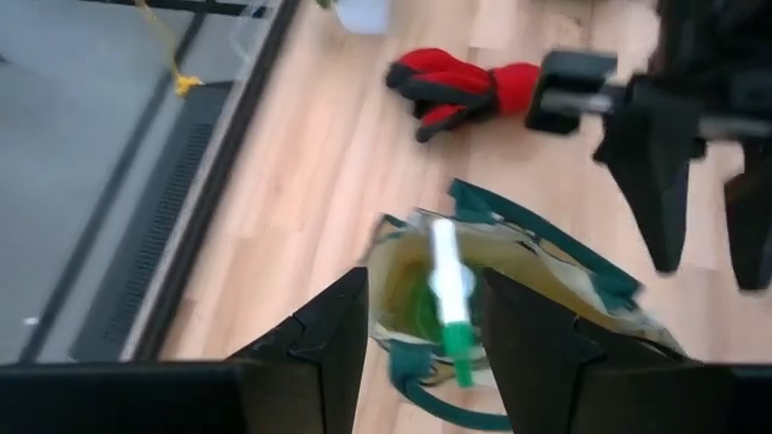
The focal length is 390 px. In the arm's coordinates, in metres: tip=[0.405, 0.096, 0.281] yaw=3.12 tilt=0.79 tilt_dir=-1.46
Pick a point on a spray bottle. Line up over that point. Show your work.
Spray bottle: pixel (449, 299)
Where the gripper would land: (437, 347)
Error right in the picture: about 0.009 m
Error up in the picture: about 0.021 m
Picture right, in the arm's axes = (cos(yaw), sin(yaw)) = (cos(3.12), sin(3.12)) = (-1.000, 0.022)
Picture up, in the arm's axes = (-sin(yaw), cos(yaw)) = (-0.022, -1.000)
Move = error right * picture right + error up * picture up = 0.009 * (-1.000, 0.022) + 0.021 * (-0.022, -1.000) = (-0.009, -0.021) m
New position = tip + move = (0.405, 0.096) + (-0.009, -0.021) = (0.396, 0.075) m
Length of the move = sqrt((-0.009)^2 + (-0.021)^2) = 0.023 m
Lined up already (within 0.02 m)? 0.023 >= 0.02, so no
